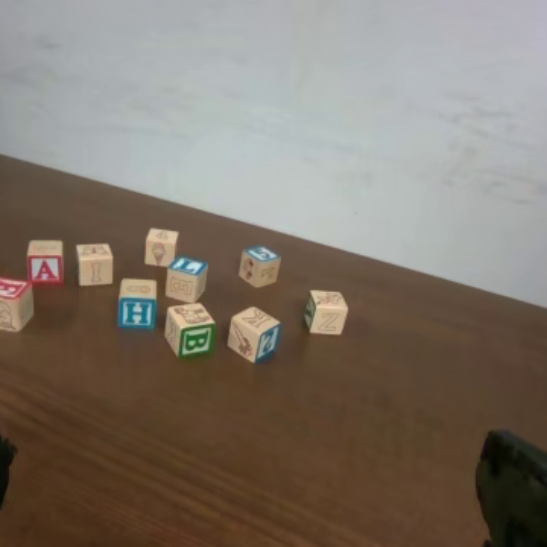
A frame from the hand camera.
Operator: Give me the side offset to the butterfly cube at (256, 327), measured from the fingertips. Use mm. No need to be exact. Answer in JSON. Use signs: + is right.
Robot: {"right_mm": 11}
Operator: Question for the scene: gripper goes 400 millimeters ahead in its facing direction — is the butterfly cube at (256, 327) still beyond it? Answer in JSON.
Robot: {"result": false}
